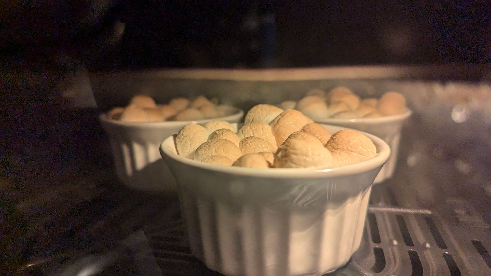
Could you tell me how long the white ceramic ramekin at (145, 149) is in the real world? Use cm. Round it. 8
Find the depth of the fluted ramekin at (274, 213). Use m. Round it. 0.13
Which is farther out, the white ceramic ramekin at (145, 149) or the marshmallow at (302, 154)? white ceramic ramekin
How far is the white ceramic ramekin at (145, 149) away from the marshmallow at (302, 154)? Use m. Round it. 0.11
